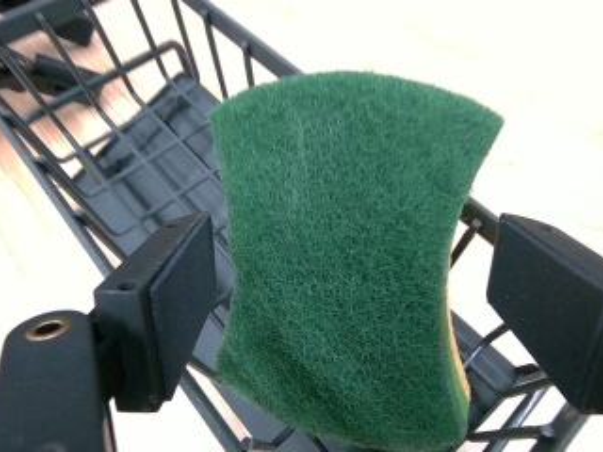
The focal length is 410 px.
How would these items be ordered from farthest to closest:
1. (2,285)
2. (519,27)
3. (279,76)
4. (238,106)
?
1. (519,27)
2. (2,285)
3. (279,76)
4. (238,106)

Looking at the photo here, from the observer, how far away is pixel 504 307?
0.091m

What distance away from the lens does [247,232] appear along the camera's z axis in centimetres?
10.6

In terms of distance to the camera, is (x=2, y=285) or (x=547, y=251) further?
(x=2, y=285)

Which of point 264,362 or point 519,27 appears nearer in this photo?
point 264,362

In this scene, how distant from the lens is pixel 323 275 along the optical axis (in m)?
0.106

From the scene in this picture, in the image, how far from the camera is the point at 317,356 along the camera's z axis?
109mm

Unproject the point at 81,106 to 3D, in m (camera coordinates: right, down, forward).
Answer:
(-0.148, -0.081, 0.282)

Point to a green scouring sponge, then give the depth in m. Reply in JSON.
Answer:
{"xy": [345, 255], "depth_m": 0.103}

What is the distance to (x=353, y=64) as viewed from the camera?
29.4 cm

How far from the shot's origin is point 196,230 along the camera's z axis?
8.9 centimetres

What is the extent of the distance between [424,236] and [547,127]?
22.2 centimetres

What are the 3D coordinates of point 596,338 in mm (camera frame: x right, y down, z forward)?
(48, 18, 65)

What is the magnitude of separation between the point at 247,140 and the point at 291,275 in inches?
1.46

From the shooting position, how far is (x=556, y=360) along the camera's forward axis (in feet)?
0.243

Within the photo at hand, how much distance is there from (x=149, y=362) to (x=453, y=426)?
3.19 inches

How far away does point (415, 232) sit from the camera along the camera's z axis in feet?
0.322

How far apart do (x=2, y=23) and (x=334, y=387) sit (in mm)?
184
